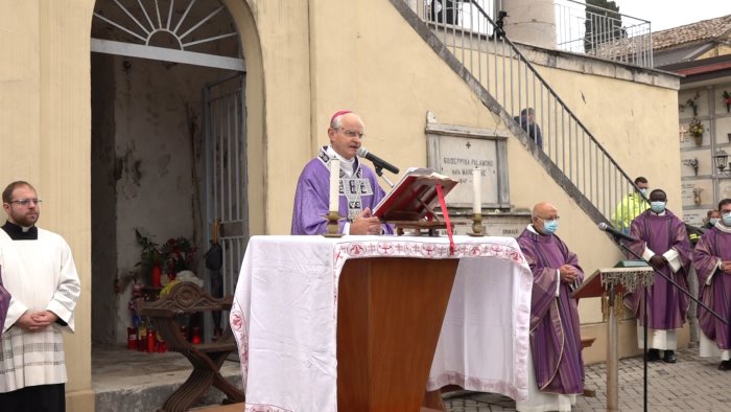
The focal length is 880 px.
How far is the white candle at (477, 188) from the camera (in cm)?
509.0
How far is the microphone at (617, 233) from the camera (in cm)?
687.3
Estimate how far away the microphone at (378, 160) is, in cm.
504.3
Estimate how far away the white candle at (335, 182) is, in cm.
461.3
